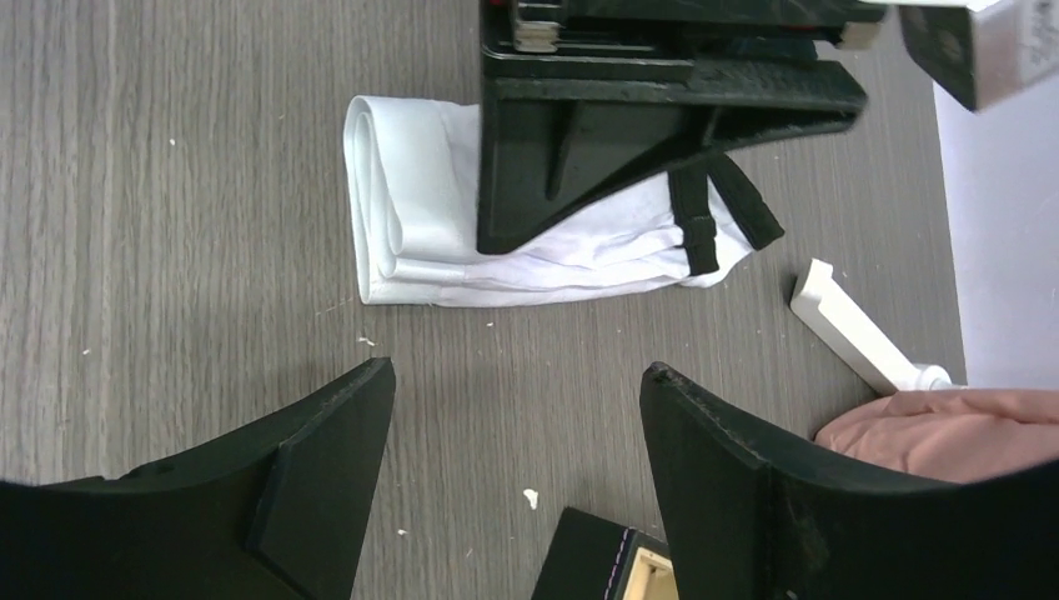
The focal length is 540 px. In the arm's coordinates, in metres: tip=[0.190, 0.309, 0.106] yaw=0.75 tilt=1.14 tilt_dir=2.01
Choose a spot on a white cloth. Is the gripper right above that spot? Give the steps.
White cloth: at (608, 253)
Going straight down, the gripper lands at: (395, 381)
Gap right in the picture: about 0.094 m
Gap up in the picture: about 0.063 m
Picture right, in the arm's axes = (cos(yaw), sin(yaw)) = (cos(0.75), sin(0.75)) = (0.732, 0.682)
Picture up, in the arm's axes = (-sin(yaw), cos(yaw)) = (-0.682, 0.732)
Move = gap right * picture right + gap up * picture up = 0.094 * (0.732, 0.682) + 0.063 * (-0.682, 0.732) = (0.026, 0.110) m
Goal = tip + move = (0.190, 0.309) + (0.026, 0.110) = (0.216, 0.419) m
Length of the move = sqrt(0.026^2 + 0.110^2) = 0.113 m
Lined up (within 0.02 m)? 0.113 >= 0.02, so no
